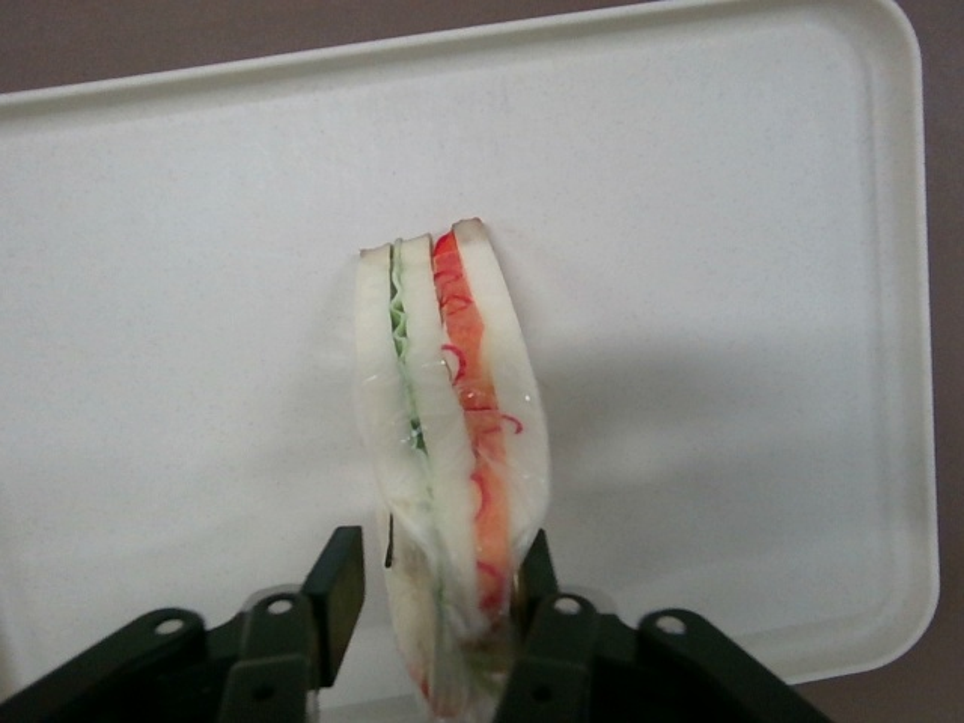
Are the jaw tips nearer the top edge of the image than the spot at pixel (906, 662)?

yes

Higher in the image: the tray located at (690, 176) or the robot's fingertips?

the tray located at (690, 176)

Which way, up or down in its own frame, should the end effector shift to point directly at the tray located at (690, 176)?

up

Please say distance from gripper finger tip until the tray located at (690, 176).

0.160 m

